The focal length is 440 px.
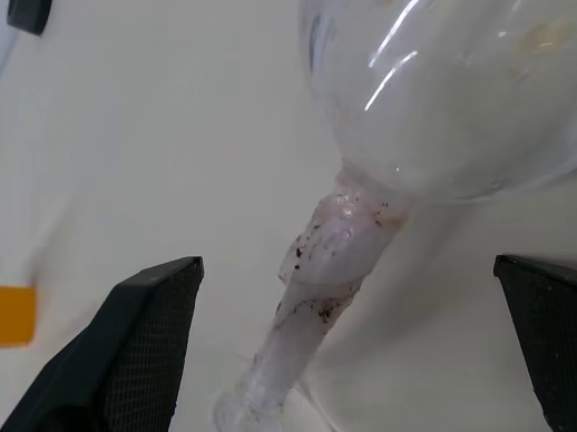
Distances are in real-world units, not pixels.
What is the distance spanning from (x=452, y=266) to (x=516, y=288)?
23 mm

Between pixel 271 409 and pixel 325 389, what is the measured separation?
23 millimetres

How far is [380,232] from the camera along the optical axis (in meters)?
0.10

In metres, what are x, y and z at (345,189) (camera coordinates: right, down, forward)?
(0.014, -0.006, 0.109)

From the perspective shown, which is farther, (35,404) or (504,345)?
(504,345)

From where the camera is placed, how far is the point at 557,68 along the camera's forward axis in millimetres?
99

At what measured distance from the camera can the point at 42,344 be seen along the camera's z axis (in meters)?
0.36

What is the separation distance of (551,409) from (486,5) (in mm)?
90

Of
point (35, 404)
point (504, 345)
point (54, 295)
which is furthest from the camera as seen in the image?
point (54, 295)

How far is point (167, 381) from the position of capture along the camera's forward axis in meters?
0.08

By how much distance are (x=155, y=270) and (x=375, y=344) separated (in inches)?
2.76

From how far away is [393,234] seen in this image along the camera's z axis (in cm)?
10.7

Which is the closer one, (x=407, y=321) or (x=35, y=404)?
(x=35, y=404)

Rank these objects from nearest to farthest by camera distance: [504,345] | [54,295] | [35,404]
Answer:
[35,404]
[504,345]
[54,295]

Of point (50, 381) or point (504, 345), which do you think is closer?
point (50, 381)

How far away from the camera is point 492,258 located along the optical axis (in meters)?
0.10

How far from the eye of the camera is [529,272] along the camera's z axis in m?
0.08

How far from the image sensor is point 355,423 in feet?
0.44

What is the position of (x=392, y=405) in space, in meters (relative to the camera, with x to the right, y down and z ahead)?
(0.030, 0.054, 0.122)

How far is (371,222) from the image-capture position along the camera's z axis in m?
0.10

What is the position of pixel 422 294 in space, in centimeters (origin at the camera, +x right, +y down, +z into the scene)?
(3.6, 2.1, 11.6)
